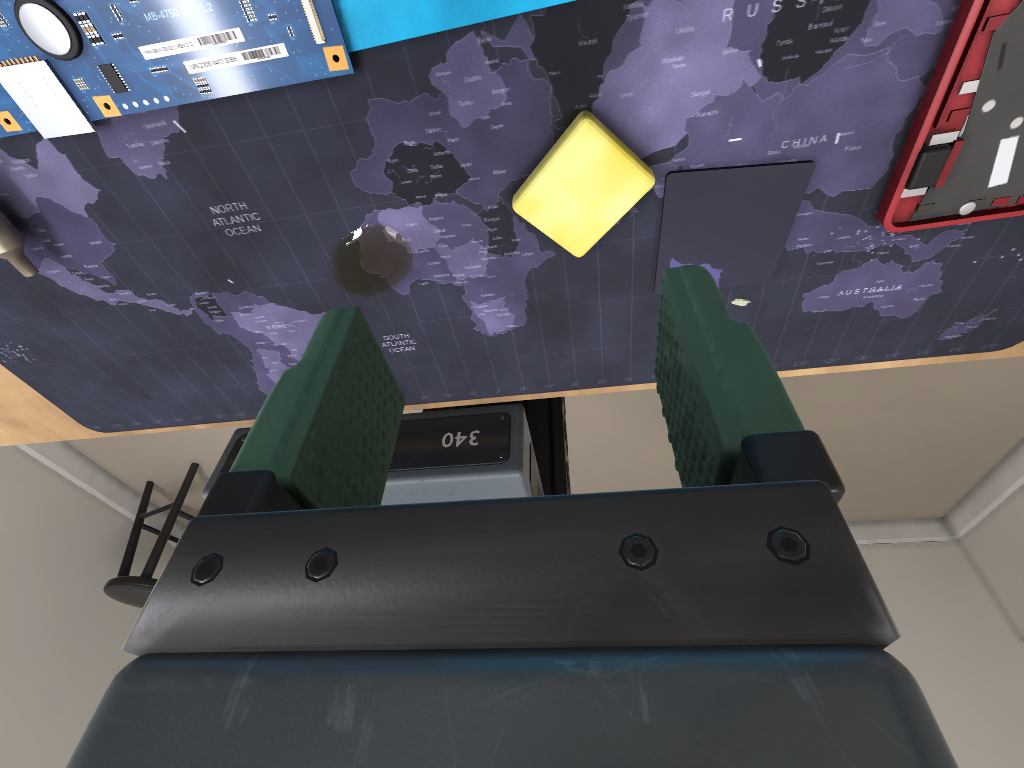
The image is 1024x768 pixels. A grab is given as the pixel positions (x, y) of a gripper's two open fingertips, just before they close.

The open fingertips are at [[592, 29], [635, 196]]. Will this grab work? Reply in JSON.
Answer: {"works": false, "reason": "slips"}

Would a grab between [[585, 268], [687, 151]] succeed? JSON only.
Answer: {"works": false, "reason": "slips"}

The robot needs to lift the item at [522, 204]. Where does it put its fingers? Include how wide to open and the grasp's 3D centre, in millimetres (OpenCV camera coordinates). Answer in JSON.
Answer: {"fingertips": [[528, 141], [626, 224]], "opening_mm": 76, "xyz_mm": [39, -112, 268]}

